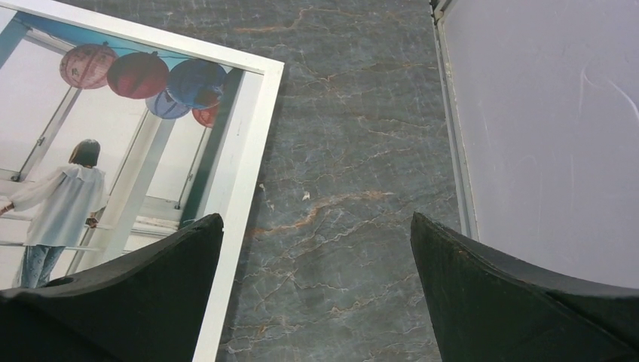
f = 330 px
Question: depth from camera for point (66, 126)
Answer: Approximately 319 mm.

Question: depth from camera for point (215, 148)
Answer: Approximately 339 mm.

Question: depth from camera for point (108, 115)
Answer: Approximately 333 mm.

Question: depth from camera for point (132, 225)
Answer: Approximately 293 mm.

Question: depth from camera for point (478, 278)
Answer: Approximately 86 mm.

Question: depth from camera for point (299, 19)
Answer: Approximately 449 mm.

